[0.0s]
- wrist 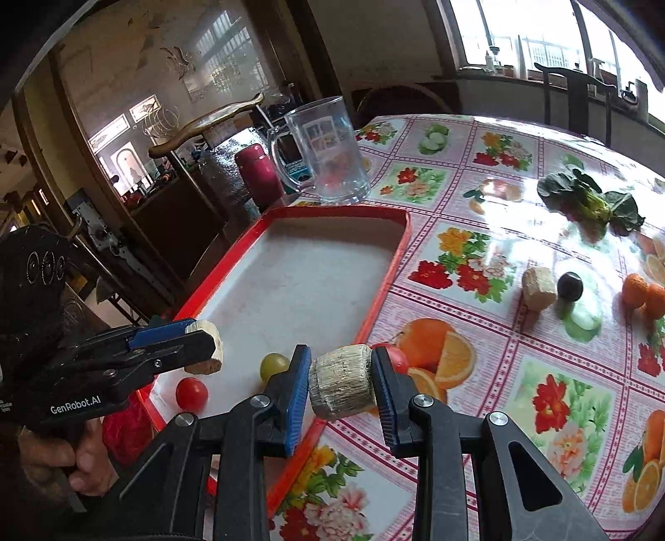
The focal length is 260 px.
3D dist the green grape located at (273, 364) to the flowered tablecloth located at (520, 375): 18.6 cm
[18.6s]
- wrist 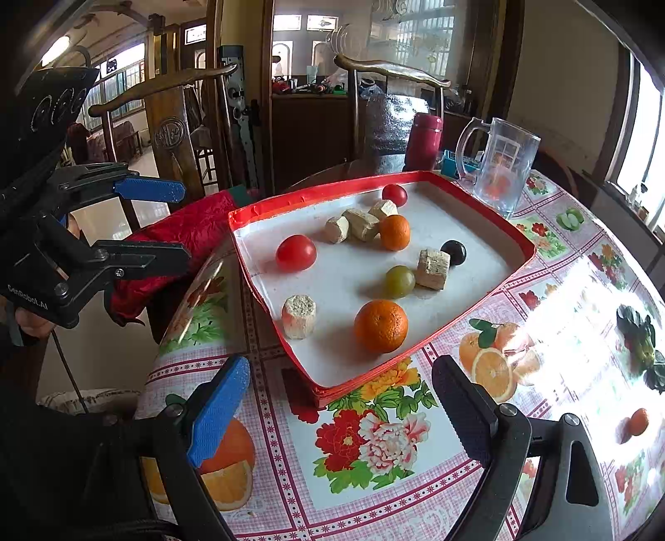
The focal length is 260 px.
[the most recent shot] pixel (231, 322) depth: 18.6 cm
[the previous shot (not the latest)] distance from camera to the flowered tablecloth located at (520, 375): 14.2 cm
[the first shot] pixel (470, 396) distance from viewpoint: 14.7 cm
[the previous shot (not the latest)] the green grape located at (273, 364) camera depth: 18.7 cm
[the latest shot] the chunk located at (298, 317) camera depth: 16.1 cm
